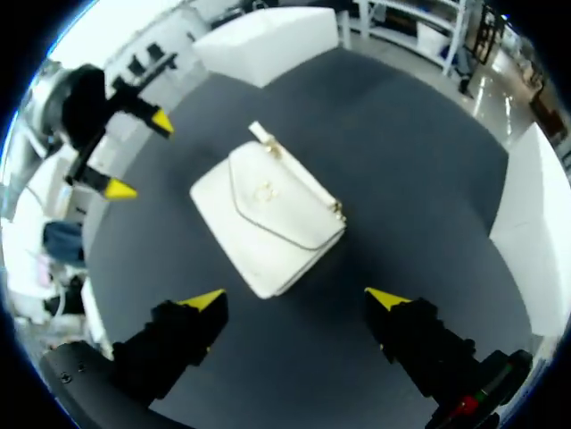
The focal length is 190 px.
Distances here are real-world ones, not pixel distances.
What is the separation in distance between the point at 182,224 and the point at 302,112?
0.326 meters

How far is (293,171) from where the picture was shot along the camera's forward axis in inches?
11.72

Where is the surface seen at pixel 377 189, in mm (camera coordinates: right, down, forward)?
(127, -50, 266)

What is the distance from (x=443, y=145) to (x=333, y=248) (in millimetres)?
297

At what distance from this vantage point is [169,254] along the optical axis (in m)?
0.321

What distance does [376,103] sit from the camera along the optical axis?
0.308 m

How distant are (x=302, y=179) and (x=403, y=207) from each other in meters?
0.164

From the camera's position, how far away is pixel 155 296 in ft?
1.011

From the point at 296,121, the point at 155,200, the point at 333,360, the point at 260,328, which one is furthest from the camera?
the point at 155,200

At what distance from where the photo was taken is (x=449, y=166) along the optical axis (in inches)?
9.73

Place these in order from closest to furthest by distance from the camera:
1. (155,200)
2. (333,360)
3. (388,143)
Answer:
(333,360)
(388,143)
(155,200)

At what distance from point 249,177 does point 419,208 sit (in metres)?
0.256

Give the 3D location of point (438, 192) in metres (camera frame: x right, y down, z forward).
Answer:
(0.236, -0.049, 0.243)

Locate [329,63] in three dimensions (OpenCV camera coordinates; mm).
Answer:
(95, -428, 369)

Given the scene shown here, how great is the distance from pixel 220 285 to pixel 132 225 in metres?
0.345

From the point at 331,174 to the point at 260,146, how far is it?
119mm

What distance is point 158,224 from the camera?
0.347 metres

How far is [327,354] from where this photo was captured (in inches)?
8.74

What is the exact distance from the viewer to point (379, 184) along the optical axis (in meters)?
0.268

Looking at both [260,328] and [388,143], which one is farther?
[388,143]

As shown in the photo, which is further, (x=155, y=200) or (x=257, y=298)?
(x=155, y=200)

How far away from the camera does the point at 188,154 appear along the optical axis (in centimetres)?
37.5
